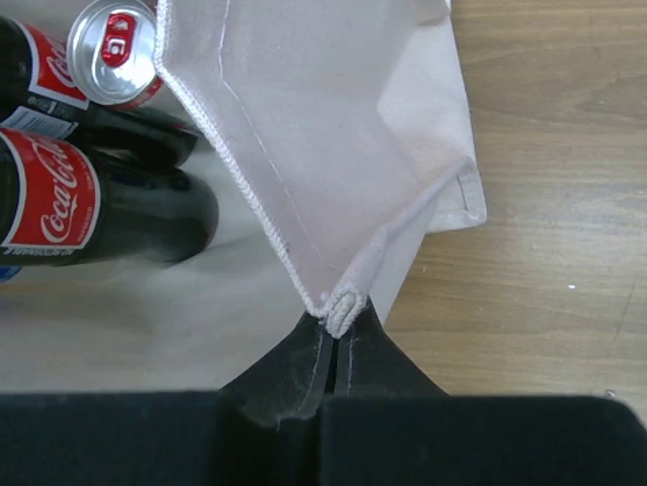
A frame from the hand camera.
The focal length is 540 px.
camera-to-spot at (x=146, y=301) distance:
372 millimeters.
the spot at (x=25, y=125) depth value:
263 millimeters.
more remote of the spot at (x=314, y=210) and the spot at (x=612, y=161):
The spot at (x=612, y=161).
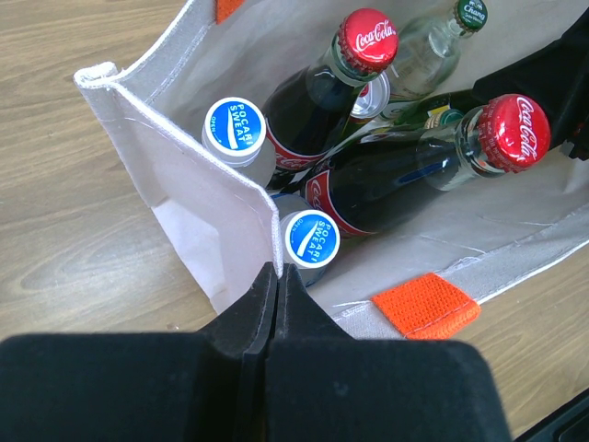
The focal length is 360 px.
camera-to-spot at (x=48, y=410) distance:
29 millimeters.
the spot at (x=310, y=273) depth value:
197 millimeters.
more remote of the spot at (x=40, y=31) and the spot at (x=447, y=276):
The spot at (x=40, y=31).
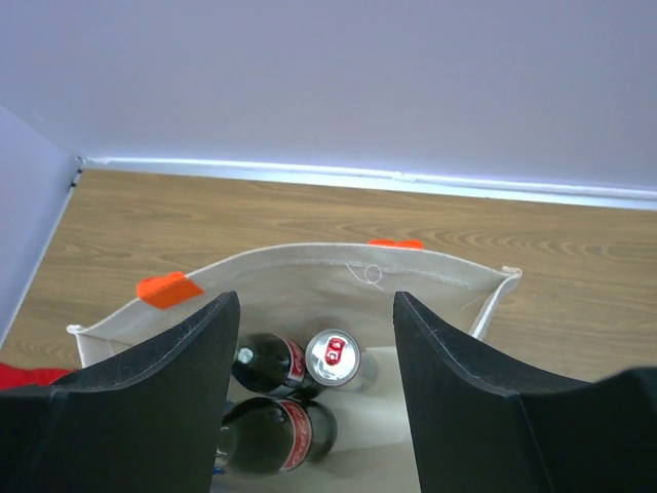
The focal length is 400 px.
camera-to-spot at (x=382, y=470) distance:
441 millimeters.
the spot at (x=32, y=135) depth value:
696 millimeters.
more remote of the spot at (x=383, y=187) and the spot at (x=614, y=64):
The spot at (x=383, y=187).
